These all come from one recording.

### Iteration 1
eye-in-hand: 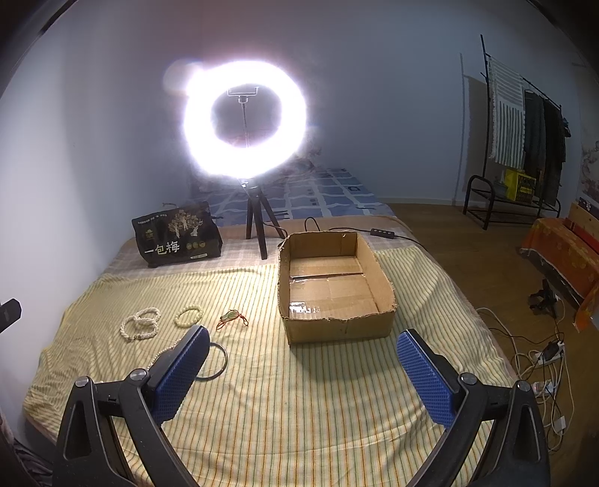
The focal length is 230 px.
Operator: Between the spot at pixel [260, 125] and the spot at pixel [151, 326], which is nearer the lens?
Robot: spot at pixel [151, 326]
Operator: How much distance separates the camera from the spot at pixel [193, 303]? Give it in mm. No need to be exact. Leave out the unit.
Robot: 435
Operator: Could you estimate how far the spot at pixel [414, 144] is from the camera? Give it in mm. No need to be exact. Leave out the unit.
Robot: 1614

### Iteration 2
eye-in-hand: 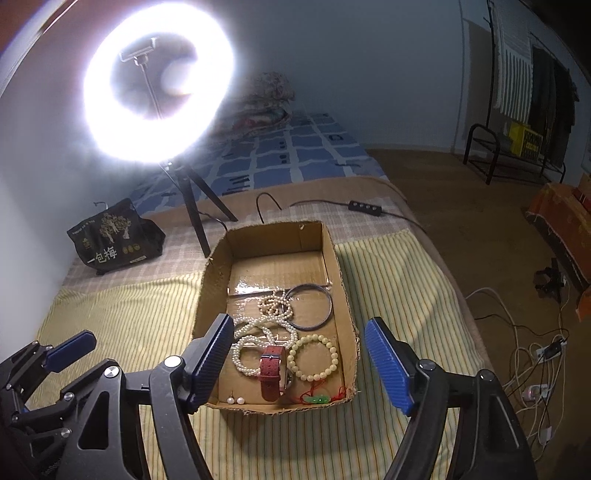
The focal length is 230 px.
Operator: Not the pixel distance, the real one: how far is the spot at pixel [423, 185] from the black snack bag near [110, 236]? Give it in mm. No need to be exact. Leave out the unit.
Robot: 1443
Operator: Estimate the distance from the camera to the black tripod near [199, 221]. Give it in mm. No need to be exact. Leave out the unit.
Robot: 406
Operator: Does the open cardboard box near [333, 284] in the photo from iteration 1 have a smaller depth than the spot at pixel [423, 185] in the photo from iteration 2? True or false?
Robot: true
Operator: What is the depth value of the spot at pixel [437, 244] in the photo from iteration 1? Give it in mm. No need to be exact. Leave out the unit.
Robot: 1265
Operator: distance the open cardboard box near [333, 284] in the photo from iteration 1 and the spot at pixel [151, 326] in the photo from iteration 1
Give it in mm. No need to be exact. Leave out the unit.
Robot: 381
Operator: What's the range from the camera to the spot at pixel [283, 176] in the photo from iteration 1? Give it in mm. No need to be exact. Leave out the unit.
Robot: 1274
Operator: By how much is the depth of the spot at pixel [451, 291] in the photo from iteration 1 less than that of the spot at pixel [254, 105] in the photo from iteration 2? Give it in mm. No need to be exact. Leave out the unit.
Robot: 480
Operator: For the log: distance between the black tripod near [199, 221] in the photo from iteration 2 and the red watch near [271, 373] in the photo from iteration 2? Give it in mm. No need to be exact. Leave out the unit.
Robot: 319
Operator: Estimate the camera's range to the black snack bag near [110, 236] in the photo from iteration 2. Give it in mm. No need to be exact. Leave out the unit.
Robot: 377
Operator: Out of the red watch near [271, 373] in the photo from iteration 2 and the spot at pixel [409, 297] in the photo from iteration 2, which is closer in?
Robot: red watch near [271, 373] in the photo from iteration 2
